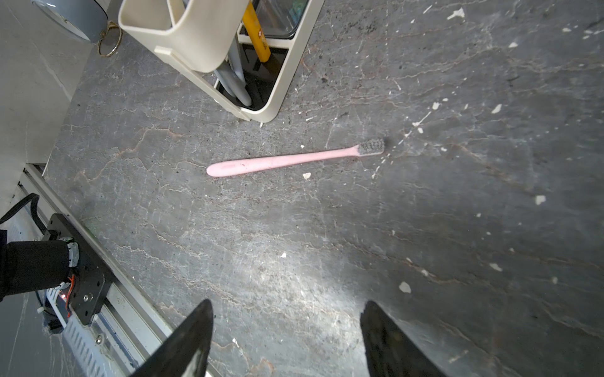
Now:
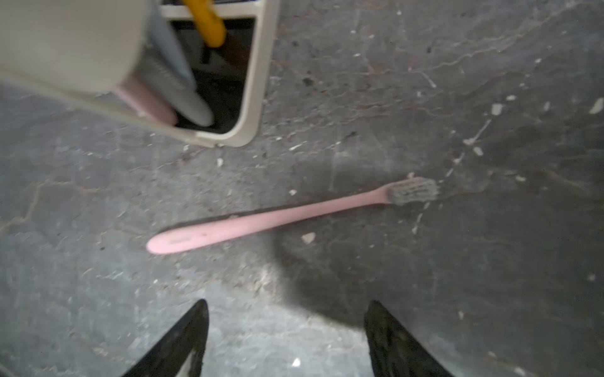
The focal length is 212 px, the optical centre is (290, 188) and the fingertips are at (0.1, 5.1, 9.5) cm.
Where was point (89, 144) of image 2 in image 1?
[183, 107]
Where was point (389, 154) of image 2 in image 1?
[365, 128]
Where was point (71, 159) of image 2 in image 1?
[170, 115]
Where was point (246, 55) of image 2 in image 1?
[280, 66]
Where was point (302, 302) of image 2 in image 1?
[295, 216]
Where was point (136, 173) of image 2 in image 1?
[208, 127]
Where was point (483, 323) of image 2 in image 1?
[406, 238]
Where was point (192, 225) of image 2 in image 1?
[236, 160]
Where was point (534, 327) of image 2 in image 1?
[437, 244]
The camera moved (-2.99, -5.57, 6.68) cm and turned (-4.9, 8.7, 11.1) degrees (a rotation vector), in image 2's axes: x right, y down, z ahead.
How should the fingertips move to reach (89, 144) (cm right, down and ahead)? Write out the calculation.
Same point in image 1: (183, 107)
Lens distortion: small, but non-square pixels can throw off triangulation
Depth by eye ≈ 18.0 cm
Right of the camera ≈ -17.1 cm
Down from the camera ≈ -3.5 cm
Offset = (right, down, depth) - fingertips = (-17.1, -3.5, 18.0) - (0.1, 5.1, 9.5) = (-17.2, -8.6, 8.5) cm
Between the fingers? no
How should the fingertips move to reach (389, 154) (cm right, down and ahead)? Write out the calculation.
Same point in image 1: (365, 128)
Lens distortion: small
Corrected for the turn = (365, 128) rotated by (4.9, -8.7, -11.1) degrees = (318, 100)
Parallax in x = 318 - 389 = -71 px
Pixels from centre = 318 - 290 = 28 px
Depth = (focal length × move right - pixels from centre × move ahead) / parallax = (212 × (-2.99) - 28 × 6.68) / (-71) = (-633.88 - 187.04) / (-71) = -820.92 / (-71) = 11.6 cm
Right of the camera ≈ 5.4 cm
Down from the camera ≈ -1.7 cm
Offset = (right, down, depth) - fingertips = (5.4, -1.7, 11.6) - (0.1, 5.1, 9.5) = (5.3, -6.8, 2.1) cm
Between the fingers? no
